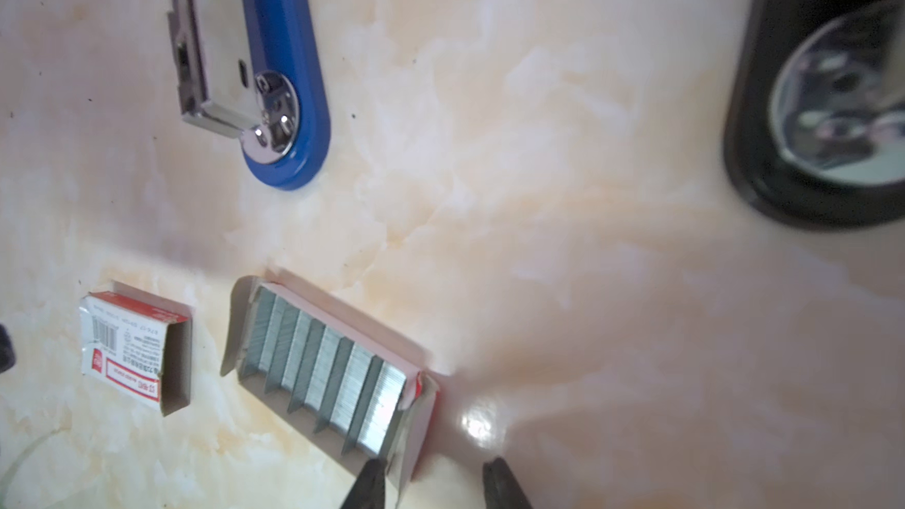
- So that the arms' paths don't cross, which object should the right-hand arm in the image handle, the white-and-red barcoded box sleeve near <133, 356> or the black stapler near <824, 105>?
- The black stapler.
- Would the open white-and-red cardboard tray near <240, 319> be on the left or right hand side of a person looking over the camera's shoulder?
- Left.
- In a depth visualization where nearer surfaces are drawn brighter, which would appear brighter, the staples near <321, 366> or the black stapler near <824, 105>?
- The black stapler.
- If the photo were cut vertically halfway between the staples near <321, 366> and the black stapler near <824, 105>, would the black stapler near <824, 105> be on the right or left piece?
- Right.
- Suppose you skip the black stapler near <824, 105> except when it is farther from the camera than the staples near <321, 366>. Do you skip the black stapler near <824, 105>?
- Yes.
